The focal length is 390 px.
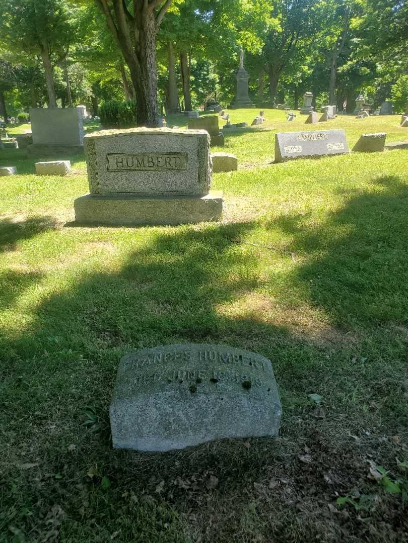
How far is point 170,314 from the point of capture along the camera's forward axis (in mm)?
3545

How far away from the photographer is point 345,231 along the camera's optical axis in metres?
5.20

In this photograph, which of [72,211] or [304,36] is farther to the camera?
[304,36]

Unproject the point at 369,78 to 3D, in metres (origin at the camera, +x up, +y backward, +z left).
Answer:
(23.20, -47.09, -19.88)

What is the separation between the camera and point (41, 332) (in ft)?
10.8

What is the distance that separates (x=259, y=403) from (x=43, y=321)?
7.26ft

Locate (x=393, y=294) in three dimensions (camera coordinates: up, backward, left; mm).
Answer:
(-220, -3695, -1778)

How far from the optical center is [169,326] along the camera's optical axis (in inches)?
132

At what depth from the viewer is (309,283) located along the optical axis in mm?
4000

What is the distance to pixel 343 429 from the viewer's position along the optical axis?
2301 mm

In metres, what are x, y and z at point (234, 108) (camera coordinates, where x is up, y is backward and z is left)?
(13.69, -33.03, -2.56)

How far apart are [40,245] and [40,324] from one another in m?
2.24

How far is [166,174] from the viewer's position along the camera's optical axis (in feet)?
20.0

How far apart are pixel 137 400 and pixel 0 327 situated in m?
1.93

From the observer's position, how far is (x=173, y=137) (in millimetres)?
5879

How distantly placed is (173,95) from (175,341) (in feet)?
95.3

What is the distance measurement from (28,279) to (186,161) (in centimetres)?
295

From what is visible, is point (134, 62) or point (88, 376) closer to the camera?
point (88, 376)

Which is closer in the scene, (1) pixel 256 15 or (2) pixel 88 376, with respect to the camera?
(2) pixel 88 376

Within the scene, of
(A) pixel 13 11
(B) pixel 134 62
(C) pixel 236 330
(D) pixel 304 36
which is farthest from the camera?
(D) pixel 304 36

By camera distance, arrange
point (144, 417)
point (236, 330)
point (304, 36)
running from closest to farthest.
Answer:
point (144, 417), point (236, 330), point (304, 36)

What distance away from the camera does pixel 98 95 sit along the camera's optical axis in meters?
49.7

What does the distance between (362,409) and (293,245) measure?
2.80 meters
